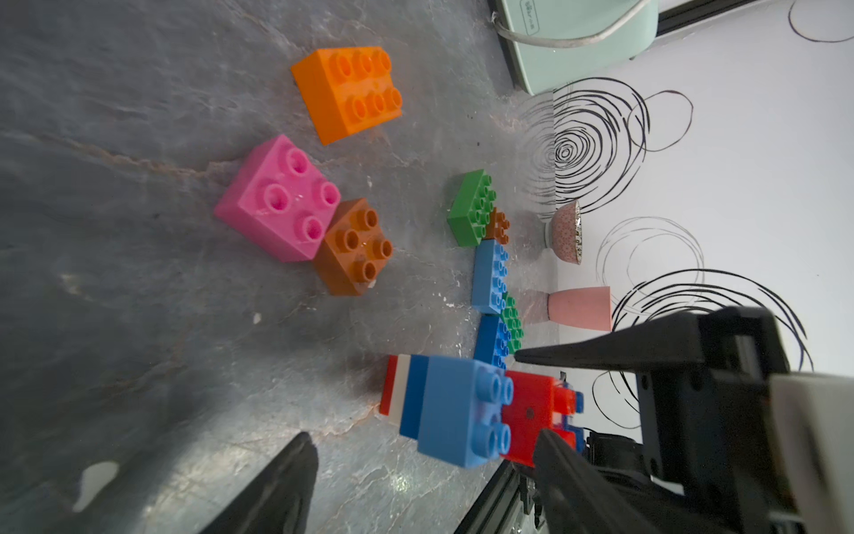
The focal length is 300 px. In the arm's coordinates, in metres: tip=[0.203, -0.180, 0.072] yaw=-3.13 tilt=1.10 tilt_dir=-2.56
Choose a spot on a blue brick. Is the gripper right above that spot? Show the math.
Blue brick: pixel (464, 434)
Where the gripper would land: (296, 399)
Error right in the picture ≈ 0.012 m
Error up in the picture ≈ -0.001 m
Picture right, in the arm's axes = (cos(yaw), sin(yaw)) = (cos(-3.13), sin(-3.13)) = (-1.000, -0.012)
Picture up, in the arm's axes = (-sin(yaw), cos(yaw)) = (0.012, -1.000)
Move = error right × picture right + error up × picture up = 0.012 × (-1.000, -0.012) + (-0.001) × (0.012, -1.000) = (-0.012, 0.001) m
Target = tip + move = (0.203, -0.180) + (-0.012, 0.001) = (0.191, -0.179) m
Distance to move = √((-0.012)² + 0.001²) = 0.012 m
Lined up (within 0.02 m)? 0.012 < 0.02, so yes
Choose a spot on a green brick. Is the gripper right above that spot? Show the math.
Green brick: pixel (476, 197)
Where the gripper would land: (296, 399)
Error right in the picture ≈ 0.157 m
Error up in the picture ≈ 0.115 m
Picture right, in the arm's axes = (cos(yaw), sin(yaw)) = (cos(-3.13), sin(-3.13)) = (-1.000, -0.012)
Picture up, in the arm's axes = (-sin(yaw), cos(yaw)) = (0.012, -1.000)
Move = error right × picture right + error up × picture up = 0.157 × (-1.000, -0.012) + 0.115 × (0.012, -1.000) = (-0.156, -0.117) m
Target = tip + move = (0.203, -0.180) + (-0.156, -0.117) = (0.047, -0.297) m
Distance to move = √((-0.156)² + (-0.117)²) = 0.195 m
Lined up (within 0.02 m)? 0.195 ≥ 0.02, so no
